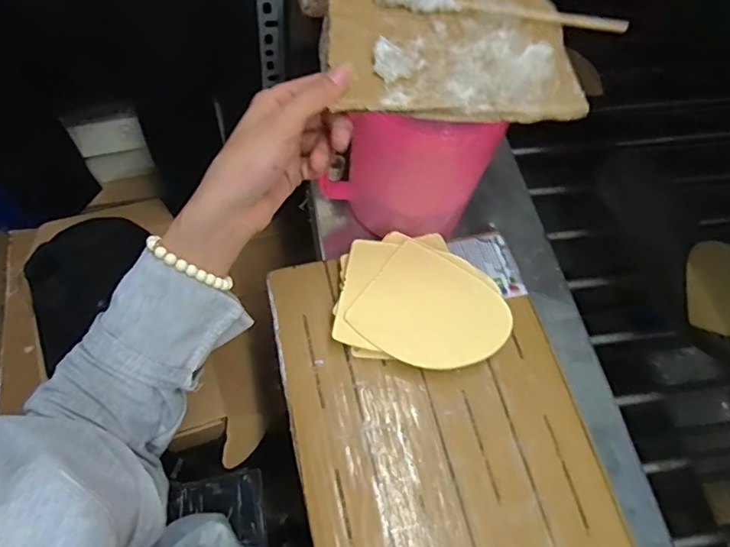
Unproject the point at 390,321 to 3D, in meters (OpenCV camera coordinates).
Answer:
(0.022, 0.043, 0.479)

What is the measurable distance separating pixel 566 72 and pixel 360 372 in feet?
0.946

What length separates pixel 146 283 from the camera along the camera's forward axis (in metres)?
0.333

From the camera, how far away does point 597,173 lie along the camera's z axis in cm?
67.6

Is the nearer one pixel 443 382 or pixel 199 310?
pixel 199 310

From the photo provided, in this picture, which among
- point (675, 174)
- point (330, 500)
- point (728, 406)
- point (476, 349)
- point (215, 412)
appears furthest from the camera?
point (728, 406)

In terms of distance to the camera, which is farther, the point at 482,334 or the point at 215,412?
the point at 215,412

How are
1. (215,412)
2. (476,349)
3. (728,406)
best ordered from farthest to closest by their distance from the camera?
1. (728,406)
2. (215,412)
3. (476,349)

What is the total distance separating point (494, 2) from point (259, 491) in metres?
0.586

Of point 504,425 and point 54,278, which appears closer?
point 504,425

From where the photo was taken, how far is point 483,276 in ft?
1.650

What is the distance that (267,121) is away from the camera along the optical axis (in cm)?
33.3

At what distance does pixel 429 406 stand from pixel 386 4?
1.092 feet

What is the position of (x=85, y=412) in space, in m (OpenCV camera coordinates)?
(-0.182, 0.091, 0.331)

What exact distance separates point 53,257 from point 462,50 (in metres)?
0.556

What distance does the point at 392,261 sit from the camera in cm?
49.7

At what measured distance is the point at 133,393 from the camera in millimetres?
341

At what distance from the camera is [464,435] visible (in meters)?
0.456

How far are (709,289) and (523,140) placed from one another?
0.864ft

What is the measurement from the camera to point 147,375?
1.124 ft

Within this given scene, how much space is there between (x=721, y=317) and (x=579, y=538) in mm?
296

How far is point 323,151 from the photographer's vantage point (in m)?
0.354

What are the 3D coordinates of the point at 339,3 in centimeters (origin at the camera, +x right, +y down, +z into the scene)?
(-2.1, -20.9, 40.8)
